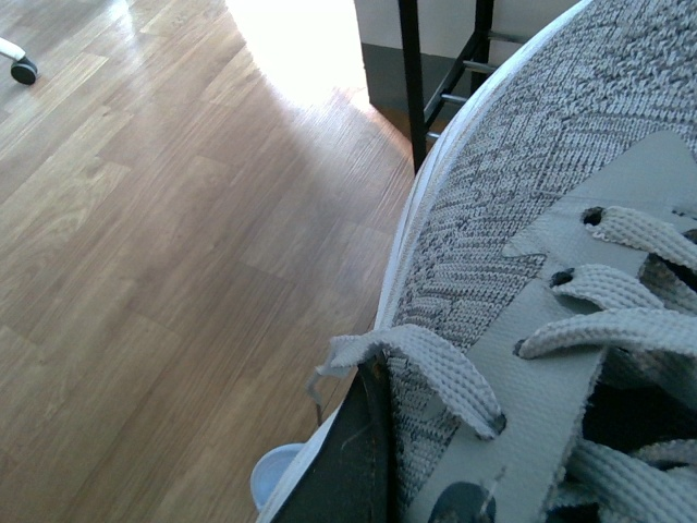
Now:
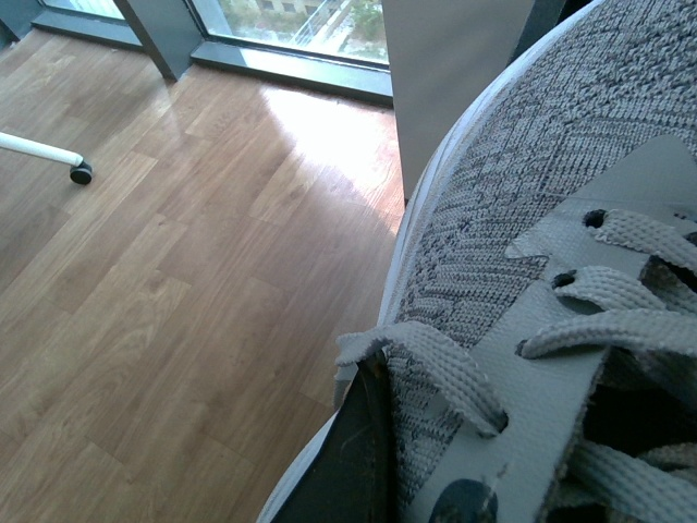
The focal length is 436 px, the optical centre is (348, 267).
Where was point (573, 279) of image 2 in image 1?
on the gripper
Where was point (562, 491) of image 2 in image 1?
on the gripper
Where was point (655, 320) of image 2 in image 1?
on the gripper
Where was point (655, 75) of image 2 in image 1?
moved
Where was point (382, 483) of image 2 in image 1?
on the gripper
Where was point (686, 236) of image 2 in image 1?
on the gripper
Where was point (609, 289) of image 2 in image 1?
on the gripper
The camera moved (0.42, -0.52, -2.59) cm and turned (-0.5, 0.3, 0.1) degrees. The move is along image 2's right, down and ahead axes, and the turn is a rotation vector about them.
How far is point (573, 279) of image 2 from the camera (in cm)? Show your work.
Match in image 1: it moves with the camera, so can't triangulate
Depth by eye ≈ 7.5 cm
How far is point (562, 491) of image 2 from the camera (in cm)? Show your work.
Match in image 1: it moves with the camera, so can't triangulate
Depth by eye ≈ 6.7 cm
